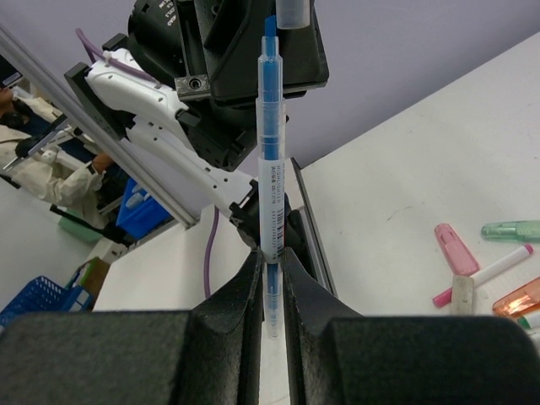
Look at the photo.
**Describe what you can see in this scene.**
Your gripper is holding a clear and blue pen-like object upright in front of the camera. Behind it is a black and white robot arm, and pink, green and orange items lie on a white tabletop to the right. In the background on the left, there are blue baskets and part of a person in light-coloured clothing.

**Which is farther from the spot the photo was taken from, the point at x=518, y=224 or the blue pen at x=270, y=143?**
point at x=518, y=224

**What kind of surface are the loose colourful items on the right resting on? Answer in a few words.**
A white tabletop

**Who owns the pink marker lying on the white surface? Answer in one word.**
Unknown

